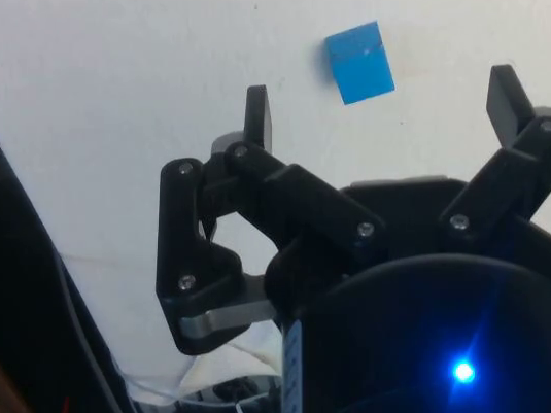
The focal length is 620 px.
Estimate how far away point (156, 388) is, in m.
0.983
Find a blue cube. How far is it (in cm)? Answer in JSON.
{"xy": [359, 62], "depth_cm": 55.9}
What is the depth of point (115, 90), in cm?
62.7
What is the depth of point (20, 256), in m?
0.857
